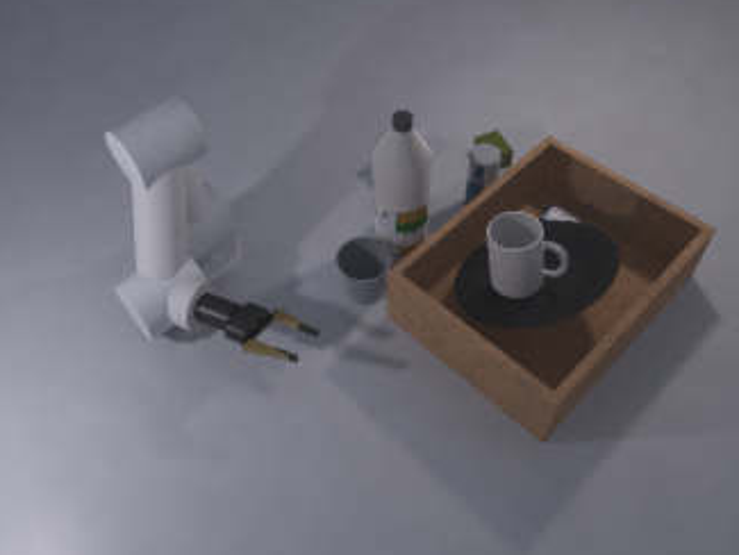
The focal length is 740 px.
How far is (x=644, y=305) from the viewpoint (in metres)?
1.072

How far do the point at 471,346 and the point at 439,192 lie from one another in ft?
1.296

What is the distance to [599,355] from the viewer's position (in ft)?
3.376

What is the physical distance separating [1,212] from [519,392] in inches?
39.35

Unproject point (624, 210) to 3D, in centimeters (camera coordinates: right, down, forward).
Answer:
(41.7, -11.2, 123.9)

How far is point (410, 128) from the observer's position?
3.407ft

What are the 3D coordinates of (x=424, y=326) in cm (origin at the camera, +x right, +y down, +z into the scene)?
(8.1, 7.2, 113.4)

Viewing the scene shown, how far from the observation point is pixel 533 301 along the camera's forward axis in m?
1.111

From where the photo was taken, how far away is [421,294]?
1092 millimetres

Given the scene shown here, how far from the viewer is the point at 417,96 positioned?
151.8 centimetres

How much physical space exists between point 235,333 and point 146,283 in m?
0.159

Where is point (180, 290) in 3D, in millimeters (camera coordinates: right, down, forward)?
(-284, 19, 1107)

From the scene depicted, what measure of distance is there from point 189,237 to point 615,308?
68.2 cm

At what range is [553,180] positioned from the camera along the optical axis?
1316mm

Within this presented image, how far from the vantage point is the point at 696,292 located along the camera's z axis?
1227 mm

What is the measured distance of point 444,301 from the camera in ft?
4.015

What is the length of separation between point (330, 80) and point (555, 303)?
0.740 m
